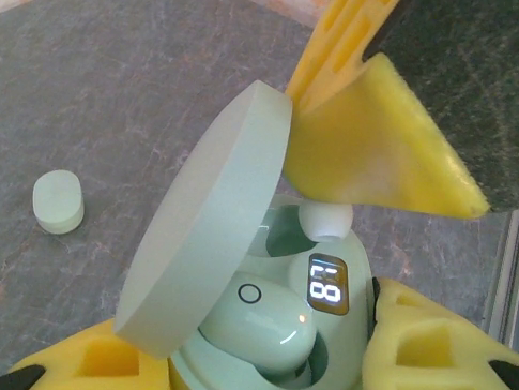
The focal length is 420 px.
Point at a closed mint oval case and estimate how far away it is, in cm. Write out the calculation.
Position in the image: (58, 201)
Opposite edges: (58, 170), (58, 234)
Size in the image = 234 - 170 = 64 px
Real size ≈ 6.0 cm
Depth = focal length · real size / size in the image = 420 · 6.0 / 64 = 39.4 cm
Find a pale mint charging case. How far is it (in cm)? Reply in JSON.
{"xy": [334, 355], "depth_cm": 7.2}
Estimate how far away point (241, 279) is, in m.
0.075
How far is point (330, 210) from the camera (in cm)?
9.2
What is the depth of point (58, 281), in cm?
34.8
